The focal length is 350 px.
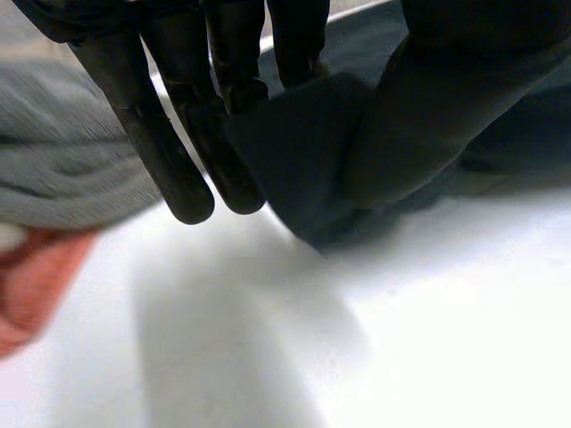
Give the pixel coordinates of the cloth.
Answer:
[303,152]

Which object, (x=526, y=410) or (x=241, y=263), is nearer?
(x=526, y=410)

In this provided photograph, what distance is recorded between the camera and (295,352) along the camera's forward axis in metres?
0.163

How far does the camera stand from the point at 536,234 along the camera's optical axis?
0.620 feet

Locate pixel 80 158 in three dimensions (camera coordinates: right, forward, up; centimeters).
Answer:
(-14.9, 25.1, 4.2)

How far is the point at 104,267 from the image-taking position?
22.6 cm

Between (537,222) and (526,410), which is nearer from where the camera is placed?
(526,410)

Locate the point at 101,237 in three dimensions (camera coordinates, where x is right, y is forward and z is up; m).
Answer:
(-0.132, 0.249, -0.015)

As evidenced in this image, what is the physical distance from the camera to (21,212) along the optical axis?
225mm

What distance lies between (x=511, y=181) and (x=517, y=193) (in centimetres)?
1.1

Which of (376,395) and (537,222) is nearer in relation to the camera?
(376,395)

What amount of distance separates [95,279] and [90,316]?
2.8 centimetres

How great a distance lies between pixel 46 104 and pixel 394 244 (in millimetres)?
251

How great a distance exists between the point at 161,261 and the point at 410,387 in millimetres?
157

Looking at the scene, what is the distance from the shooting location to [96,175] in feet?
0.842

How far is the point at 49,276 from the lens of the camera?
0.726 feet

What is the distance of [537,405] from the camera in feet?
0.440

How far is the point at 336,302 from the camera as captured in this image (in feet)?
0.588
